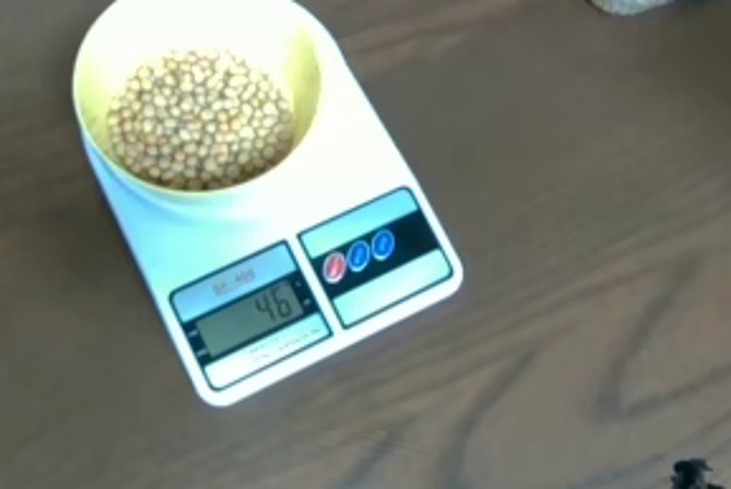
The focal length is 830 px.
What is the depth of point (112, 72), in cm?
41.3
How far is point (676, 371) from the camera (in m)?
0.433
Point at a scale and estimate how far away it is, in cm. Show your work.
Location: (292, 262)
Edge pixels: (121, 227), (371, 105)
Span in pixels = sqrt((371 - 121)^2 + (227 - 105)^2) = 278 px
Physical span ≈ 15.1 cm
Distance from the camera = focal length * physical span / span in pixels = 830 * 15.1 / 278 = 45.1 cm
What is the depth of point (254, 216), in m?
0.428
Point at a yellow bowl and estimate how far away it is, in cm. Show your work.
Location: (185, 11)
Edge pixels: (74, 87), (319, 87)
Span in pixels = 319 - 74 = 245 px
Physical span ≈ 11.8 cm
Distance from the camera = focal length * physical span / span in pixels = 830 * 11.8 / 245 = 40.0 cm
